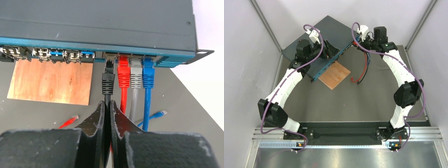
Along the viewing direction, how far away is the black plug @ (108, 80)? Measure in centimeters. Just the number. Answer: 14.3
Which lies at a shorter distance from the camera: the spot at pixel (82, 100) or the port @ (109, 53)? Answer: port @ (109, 53)
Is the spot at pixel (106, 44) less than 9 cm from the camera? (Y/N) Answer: N
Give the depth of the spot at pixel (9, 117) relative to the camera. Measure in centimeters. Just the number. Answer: 37.0
